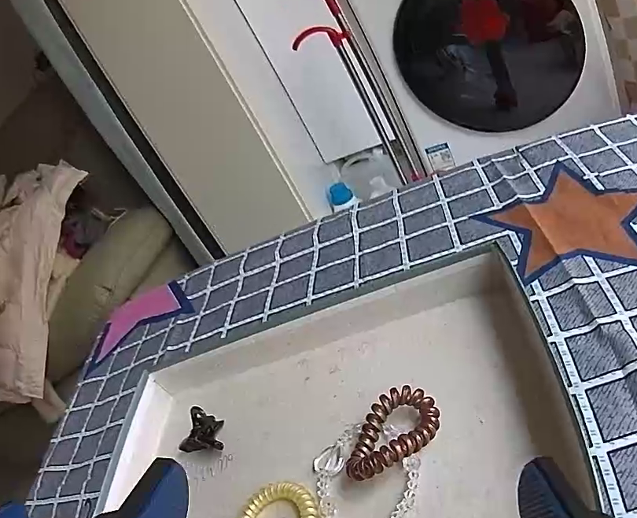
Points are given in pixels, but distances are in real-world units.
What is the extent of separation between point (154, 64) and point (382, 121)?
1.756 feet

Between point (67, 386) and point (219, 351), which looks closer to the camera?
point (219, 351)

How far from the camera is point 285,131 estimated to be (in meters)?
1.21

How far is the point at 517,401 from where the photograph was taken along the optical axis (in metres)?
0.23

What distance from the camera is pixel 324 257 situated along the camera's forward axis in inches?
17.65

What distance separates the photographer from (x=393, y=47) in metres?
1.14

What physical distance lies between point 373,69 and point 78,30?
731mm

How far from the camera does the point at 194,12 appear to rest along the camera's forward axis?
92.0cm

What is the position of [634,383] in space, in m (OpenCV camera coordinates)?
(0.160, 0.058, 0.202)

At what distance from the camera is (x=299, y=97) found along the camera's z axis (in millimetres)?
1314

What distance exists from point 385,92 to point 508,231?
3.145 feet

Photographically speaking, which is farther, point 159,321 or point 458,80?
point 458,80

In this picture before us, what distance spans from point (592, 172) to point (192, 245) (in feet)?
3.60

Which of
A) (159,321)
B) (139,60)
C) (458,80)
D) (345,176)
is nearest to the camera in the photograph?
(159,321)

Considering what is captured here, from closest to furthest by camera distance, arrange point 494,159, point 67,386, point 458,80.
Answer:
point 494,159 → point 67,386 → point 458,80

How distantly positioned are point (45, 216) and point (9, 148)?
2.192 ft

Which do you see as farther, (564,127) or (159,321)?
(564,127)

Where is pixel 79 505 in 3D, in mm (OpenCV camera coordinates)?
(-210, 199, 338)

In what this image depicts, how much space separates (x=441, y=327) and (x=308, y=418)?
0.10m

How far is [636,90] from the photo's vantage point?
1100mm

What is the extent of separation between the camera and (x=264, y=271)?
0.48 metres

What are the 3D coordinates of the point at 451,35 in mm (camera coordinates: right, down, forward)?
(316, -571, 1095)

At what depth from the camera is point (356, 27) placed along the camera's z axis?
1.12 m
